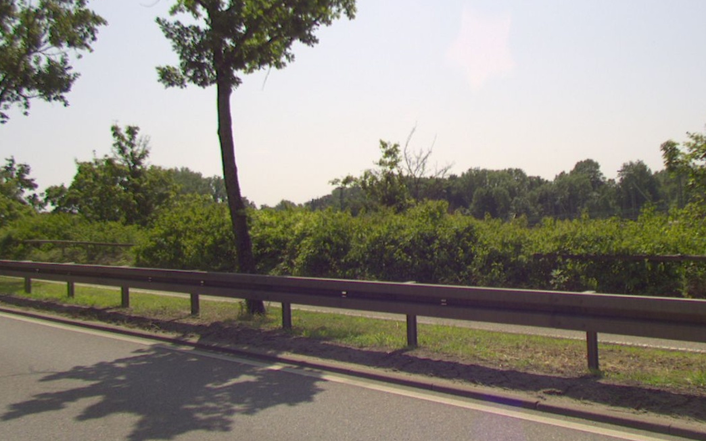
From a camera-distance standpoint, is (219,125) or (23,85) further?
(23,85)

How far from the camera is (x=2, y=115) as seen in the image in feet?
60.4

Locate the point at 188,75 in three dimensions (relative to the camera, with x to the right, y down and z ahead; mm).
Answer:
(-2190, -1887, 9253)

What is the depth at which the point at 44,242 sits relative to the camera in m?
25.2

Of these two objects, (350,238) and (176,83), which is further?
(350,238)

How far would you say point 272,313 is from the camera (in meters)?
10.3

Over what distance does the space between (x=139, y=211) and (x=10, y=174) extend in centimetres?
3330

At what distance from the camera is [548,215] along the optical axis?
11.6m

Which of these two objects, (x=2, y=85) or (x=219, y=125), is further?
(x=2, y=85)

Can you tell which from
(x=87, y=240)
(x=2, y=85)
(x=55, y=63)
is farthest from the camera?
(x=87, y=240)

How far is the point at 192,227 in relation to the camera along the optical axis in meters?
17.3

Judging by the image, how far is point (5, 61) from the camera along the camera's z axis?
17.2 metres

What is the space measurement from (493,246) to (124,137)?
1905 cm

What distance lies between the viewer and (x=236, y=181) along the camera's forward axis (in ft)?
32.1

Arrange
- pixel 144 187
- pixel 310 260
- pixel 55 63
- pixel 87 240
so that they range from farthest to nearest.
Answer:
1. pixel 144 187
2. pixel 87 240
3. pixel 55 63
4. pixel 310 260

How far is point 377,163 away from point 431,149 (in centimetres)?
173

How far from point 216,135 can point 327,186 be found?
36.7 ft

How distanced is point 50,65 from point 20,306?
33.2 ft

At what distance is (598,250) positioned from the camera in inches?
375

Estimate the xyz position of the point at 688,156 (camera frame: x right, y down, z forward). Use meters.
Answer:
(5.63, -1.04, 10.85)

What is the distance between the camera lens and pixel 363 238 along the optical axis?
13327mm

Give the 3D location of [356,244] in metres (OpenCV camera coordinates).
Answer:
(0.08, 0.45, 13.23)

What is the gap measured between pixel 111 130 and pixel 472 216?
1786 cm
